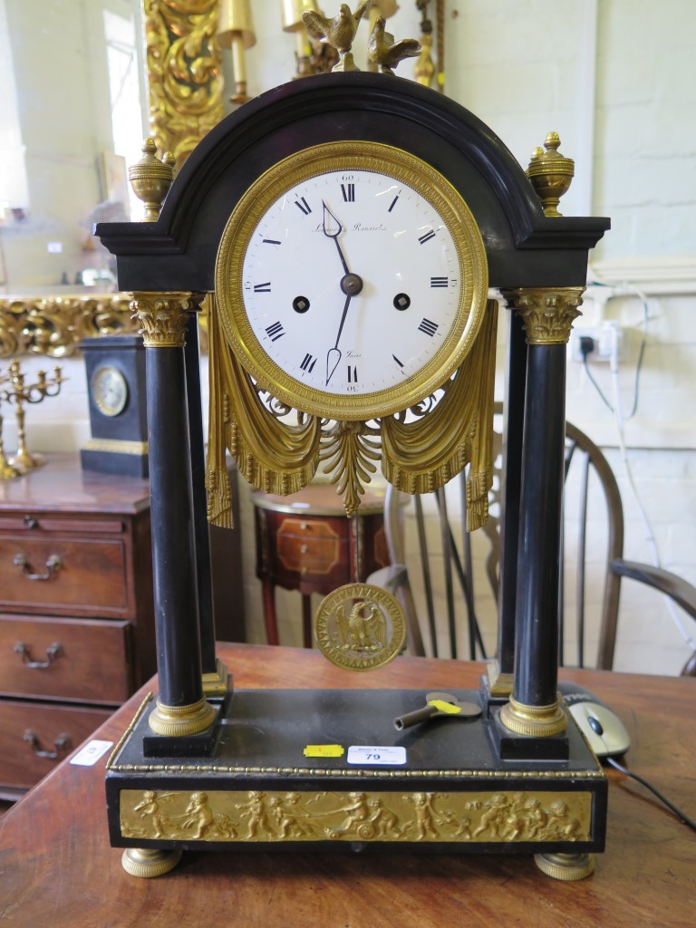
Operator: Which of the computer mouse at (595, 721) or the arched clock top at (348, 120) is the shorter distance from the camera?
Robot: the arched clock top
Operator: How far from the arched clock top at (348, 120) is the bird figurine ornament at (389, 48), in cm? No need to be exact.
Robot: 6 centimeters
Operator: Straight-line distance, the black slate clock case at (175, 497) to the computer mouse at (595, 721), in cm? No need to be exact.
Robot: 34 centimeters
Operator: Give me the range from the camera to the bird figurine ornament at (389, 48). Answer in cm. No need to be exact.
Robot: 62 centimeters
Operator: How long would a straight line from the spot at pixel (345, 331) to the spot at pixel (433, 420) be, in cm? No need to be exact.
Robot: 8 centimeters
